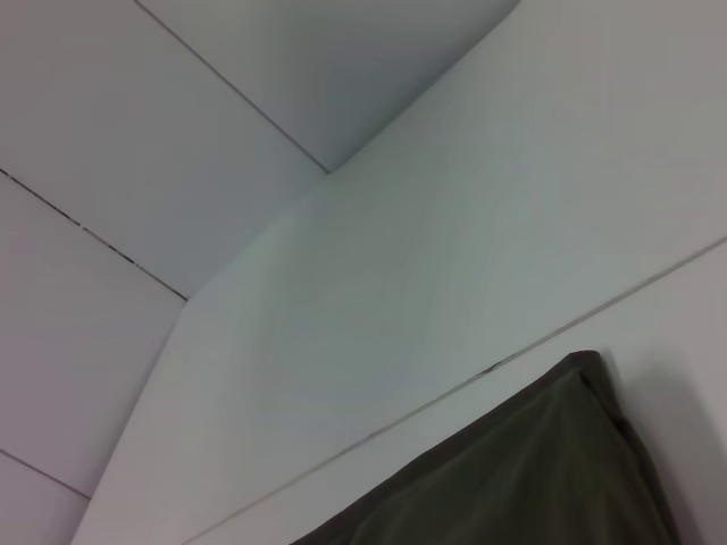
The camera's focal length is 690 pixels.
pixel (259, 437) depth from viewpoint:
0.660 metres
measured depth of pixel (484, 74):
0.826 metres
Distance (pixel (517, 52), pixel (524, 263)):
0.382 metres
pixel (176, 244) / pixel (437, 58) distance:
0.541 metres
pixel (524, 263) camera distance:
0.501 metres
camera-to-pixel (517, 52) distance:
0.789 metres
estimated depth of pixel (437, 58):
0.954 metres
